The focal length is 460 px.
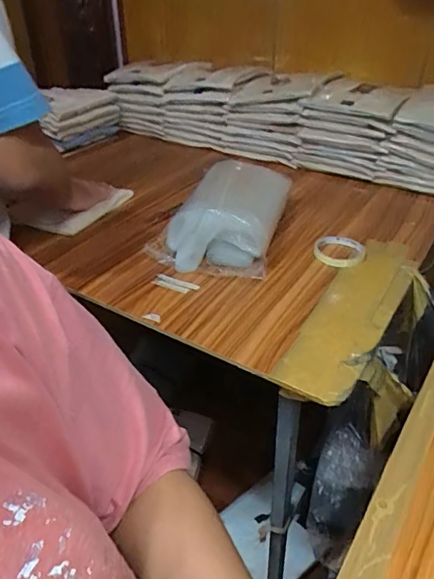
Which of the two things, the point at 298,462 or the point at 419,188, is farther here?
the point at 419,188

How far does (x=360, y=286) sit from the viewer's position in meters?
0.722

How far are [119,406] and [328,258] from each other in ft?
1.811

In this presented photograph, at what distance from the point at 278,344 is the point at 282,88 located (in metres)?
0.776

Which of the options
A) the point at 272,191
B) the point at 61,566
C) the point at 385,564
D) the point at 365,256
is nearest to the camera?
the point at 61,566

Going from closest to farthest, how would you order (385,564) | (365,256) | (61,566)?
(61,566), (385,564), (365,256)

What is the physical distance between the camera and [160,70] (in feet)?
4.287

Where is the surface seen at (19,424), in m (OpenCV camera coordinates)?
(-0.093, 0.064, 0.219)

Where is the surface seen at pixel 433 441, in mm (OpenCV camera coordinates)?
(224, 157, 479)

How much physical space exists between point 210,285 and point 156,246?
119 millimetres

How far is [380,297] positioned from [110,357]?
0.492m

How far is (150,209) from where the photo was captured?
960mm

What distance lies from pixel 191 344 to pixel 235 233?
8.39 inches

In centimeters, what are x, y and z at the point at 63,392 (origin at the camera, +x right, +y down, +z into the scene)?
(-8.4, 5.6, 25.4)

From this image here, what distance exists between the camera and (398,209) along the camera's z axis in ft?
3.275

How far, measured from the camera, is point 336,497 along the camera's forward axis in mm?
675

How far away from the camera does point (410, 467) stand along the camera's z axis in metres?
0.462

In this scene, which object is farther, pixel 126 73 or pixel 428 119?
pixel 126 73

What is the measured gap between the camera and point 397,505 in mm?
425

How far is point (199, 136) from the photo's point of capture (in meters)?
1.280

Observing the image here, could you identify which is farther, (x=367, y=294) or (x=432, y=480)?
(x=367, y=294)

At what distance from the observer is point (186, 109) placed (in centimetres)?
125.9

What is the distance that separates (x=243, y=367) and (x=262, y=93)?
0.800 metres
